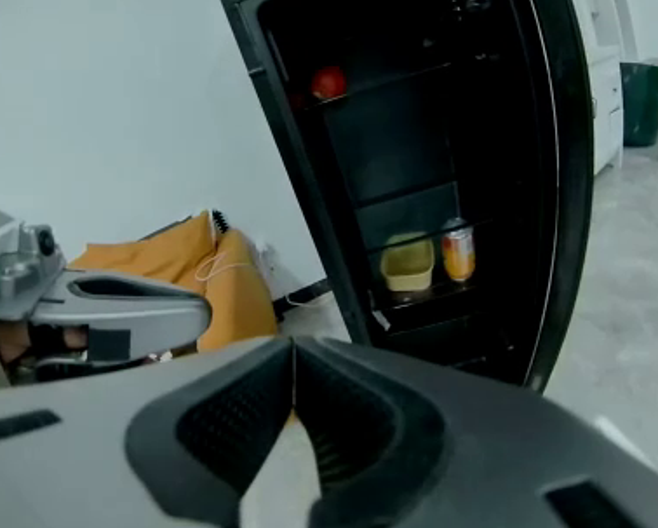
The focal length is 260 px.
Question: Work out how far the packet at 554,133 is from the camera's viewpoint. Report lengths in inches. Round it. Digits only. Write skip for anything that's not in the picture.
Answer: skip

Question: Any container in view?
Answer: yes

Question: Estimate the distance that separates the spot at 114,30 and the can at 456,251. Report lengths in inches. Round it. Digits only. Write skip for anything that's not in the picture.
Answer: 51

